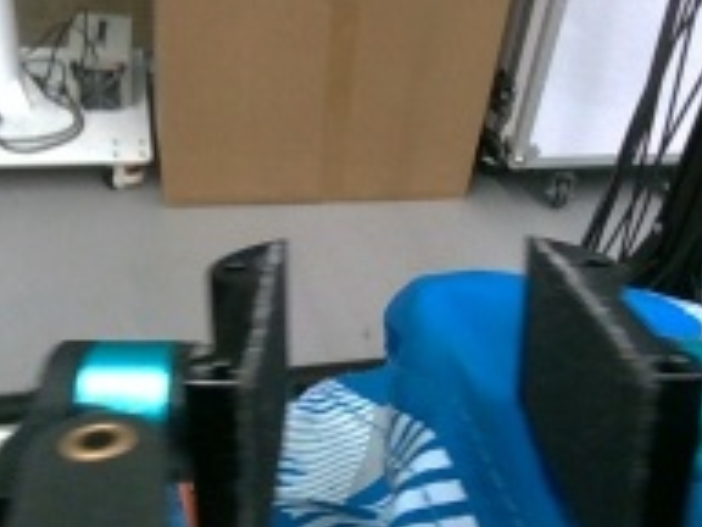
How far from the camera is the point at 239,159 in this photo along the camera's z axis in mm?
1733

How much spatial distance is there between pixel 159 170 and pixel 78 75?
13.19 inches

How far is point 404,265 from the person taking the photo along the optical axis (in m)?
1.702

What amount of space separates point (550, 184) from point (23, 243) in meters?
1.237

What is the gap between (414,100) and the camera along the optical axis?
5.708ft

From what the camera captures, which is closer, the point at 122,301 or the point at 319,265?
the point at 122,301

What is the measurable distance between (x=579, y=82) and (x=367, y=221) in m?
0.560

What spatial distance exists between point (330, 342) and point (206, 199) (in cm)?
50.2

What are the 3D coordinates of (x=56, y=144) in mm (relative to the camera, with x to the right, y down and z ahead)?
(-677, -273, 1810)

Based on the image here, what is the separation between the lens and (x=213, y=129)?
168.6 cm

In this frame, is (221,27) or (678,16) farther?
(221,27)

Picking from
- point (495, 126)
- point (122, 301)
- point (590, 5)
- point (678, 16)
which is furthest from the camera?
point (495, 126)

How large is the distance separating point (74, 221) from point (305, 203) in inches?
20.17

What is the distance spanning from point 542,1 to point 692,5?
75.8cm

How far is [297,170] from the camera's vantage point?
69.83 inches

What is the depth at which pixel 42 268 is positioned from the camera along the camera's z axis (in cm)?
157.1

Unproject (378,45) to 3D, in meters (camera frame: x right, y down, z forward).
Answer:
(0.056, -0.448, 1.650)

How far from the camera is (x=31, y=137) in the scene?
5.986 feet

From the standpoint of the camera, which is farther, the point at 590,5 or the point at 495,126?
the point at 495,126

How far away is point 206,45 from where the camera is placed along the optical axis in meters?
1.581

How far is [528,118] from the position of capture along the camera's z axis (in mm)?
1804

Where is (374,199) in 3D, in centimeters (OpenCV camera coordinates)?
(5.5, -15.0, 187.8)

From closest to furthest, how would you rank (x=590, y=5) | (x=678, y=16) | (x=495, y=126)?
(x=678, y=16)
(x=590, y=5)
(x=495, y=126)
